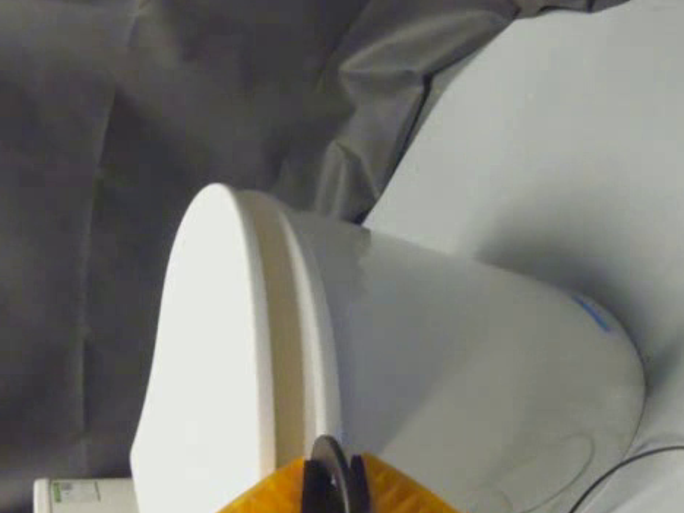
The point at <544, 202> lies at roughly 63.5 centimeters from the camera.
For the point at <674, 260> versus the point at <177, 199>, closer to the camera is the point at <674, 260>.
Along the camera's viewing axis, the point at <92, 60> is 74.0 centimeters out.
